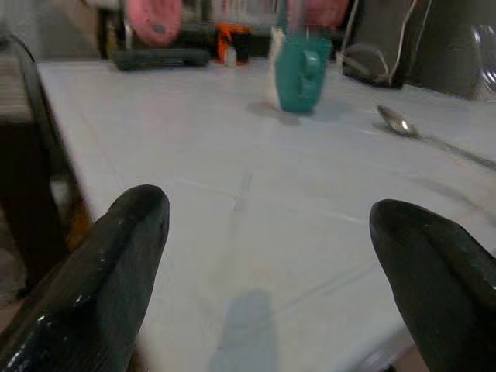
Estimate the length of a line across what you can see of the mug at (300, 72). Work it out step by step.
True size: about 7.2 cm
Opposite edges: (269, 66), (324, 78)
Apparent size = sqrt((324 - 269)^2 + (78 - 66)^2) = 56 px
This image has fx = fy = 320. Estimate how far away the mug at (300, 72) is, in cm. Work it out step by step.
Depth = focal length * true size / apparent size = 320 * 7.2 / 56 = 41.1 cm
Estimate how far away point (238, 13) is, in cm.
81.7
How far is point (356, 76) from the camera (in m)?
0.735
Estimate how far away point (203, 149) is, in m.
0.315
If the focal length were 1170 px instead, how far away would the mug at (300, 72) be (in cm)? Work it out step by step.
Depth = focal length * true size / apparent size = 1170 * 7.2 / 56 = 150.4 cm
